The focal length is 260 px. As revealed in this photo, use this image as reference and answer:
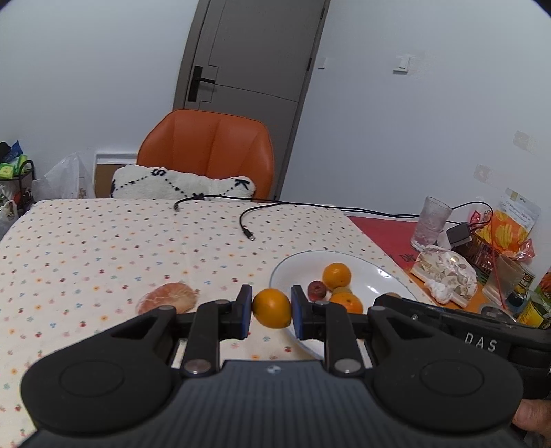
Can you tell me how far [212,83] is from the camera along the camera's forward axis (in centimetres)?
140.3

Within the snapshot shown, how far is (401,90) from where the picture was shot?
940 millimetres

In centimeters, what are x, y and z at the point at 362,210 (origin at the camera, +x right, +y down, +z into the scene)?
(24.6, -5.7, 68.8)

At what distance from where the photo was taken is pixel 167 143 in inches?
31.45

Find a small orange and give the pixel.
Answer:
[272,307]

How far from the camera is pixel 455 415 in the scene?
0.111 ft

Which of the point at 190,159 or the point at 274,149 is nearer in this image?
the point at 190,159

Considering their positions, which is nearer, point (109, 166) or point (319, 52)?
point (109, 166)

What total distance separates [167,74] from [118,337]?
1.679 metres

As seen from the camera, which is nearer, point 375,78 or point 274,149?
point 375,78

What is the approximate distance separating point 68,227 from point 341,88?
1501mm

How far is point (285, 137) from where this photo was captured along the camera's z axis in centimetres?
178.7

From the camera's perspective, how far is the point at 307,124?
1.654 metres

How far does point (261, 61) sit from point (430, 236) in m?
1.510

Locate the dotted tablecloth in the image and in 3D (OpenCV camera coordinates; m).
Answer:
[103,248], at (-0.242, 0.025, 0.309)

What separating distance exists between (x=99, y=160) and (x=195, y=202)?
1320mm

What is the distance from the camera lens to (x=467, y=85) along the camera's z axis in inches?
25.22

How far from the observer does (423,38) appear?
76.2cm

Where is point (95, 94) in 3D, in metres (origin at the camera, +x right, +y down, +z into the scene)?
(-1.103, -0.846, 1.135)
